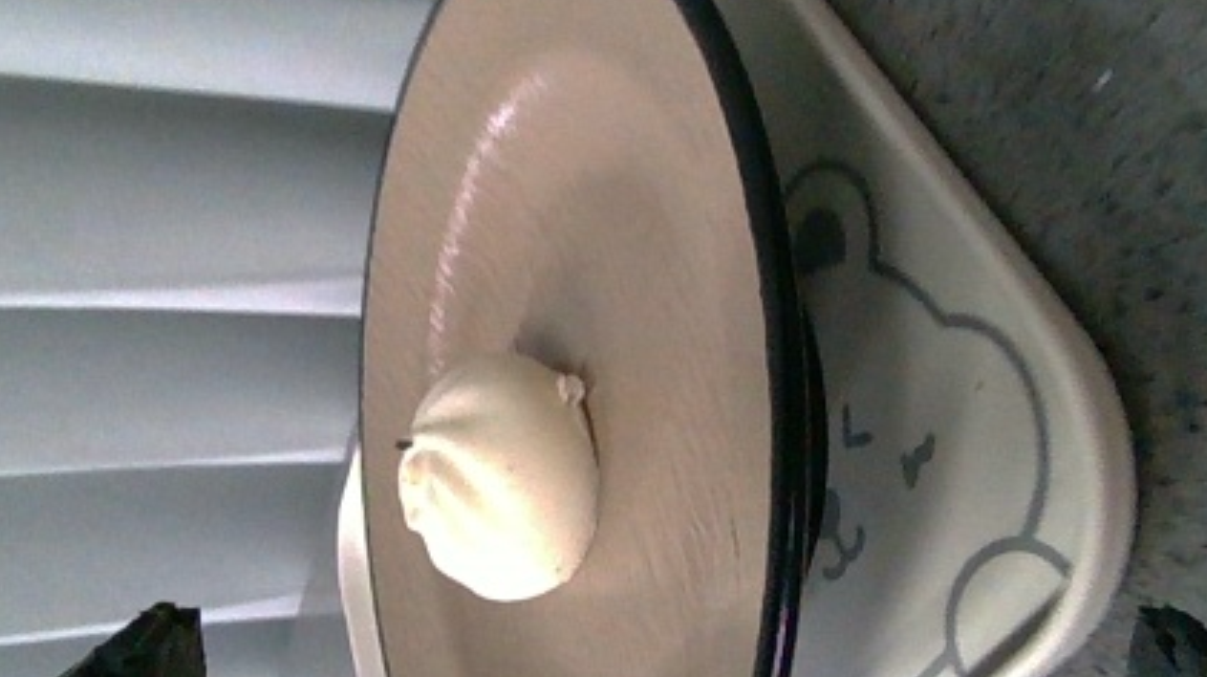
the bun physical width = 1.7 in.
